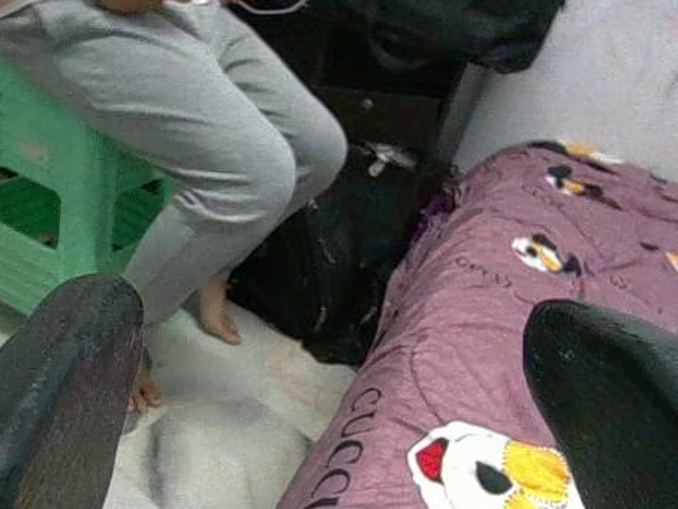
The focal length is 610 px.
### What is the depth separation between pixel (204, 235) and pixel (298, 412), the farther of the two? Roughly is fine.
30 centimetres.

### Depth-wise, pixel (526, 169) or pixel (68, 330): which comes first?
Pixel (68, 330).

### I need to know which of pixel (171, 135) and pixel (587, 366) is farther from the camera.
Pixel (171, 135).

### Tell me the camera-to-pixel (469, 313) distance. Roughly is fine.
81 centimetres.

